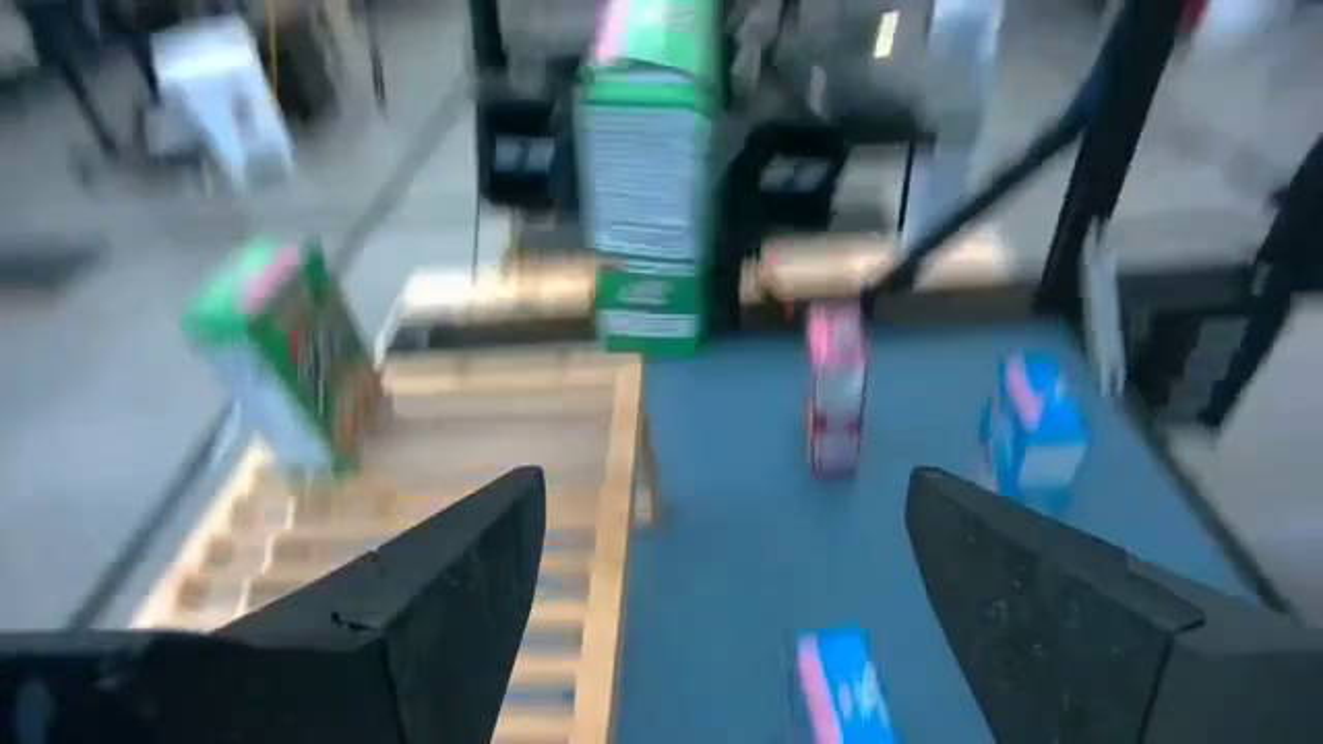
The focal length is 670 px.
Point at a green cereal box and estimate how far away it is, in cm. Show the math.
Position in the image: (269, 323)
Opposite edges: (231, 260), (358, 444)
Apparent span = sqrt((358 - 231)^2 + (444 - 260)^2) = 224 px
Physical span: about 12.3 cm
Depth = focal length * physical span / apparent span = 670 * 12.3 / 224 = 36.8 cm
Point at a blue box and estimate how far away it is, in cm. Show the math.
Position in the image: (838, 672)
Opposite edges: (805, 699), (877, 682)
Apparent span = sqrt((877 - 805)^2 + (699 - 682)^2) = 74 px
Physical span: about 3.6 cm
Depth = focal length * physical span / apparent span = 670 * 3.6 / 74 = 32.6 cm
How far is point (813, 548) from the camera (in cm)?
52.7
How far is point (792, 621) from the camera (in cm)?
48.1
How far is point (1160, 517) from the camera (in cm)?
51.4
